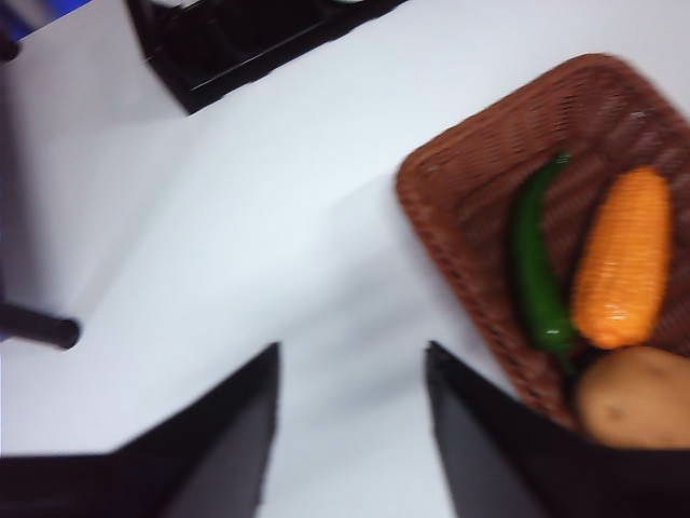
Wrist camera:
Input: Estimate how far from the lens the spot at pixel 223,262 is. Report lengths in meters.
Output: 0.458 m
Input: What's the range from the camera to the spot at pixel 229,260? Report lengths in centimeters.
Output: 45.7 cm
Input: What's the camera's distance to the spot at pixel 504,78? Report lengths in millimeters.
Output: 462 mm
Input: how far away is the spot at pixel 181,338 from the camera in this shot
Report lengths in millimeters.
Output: 441 mm
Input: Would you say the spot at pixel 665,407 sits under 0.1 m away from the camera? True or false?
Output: false
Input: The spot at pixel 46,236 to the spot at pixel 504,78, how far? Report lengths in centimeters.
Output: 48.2 cm
